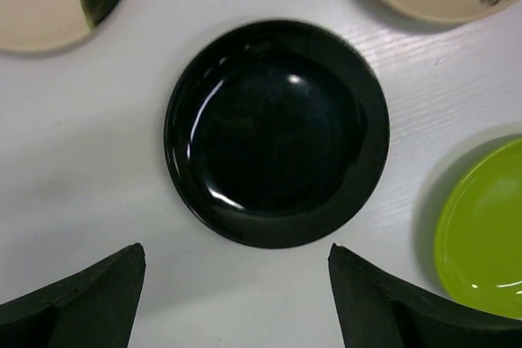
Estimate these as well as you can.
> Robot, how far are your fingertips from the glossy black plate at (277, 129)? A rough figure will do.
The glossy black plate at (277, 129) sits 12 centimetres from the gripper's fingertips.
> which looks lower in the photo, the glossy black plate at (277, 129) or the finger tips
The finger tips are lower in the photo.
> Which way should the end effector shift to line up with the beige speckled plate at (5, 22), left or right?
Aligning the TCP with the beige speckled plate at (5, 22) requires a shift to the left.
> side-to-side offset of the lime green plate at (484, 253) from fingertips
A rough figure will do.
The horizontal offset in the image from the tool tip to the lime green plate at (484, 253) is 19 centimetres to the right.
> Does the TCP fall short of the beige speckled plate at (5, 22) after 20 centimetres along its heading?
No
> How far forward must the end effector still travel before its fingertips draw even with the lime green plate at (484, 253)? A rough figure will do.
The fingertips would draw even with the lime green plate at (484, 253) after a forward move of 7 centimetres.
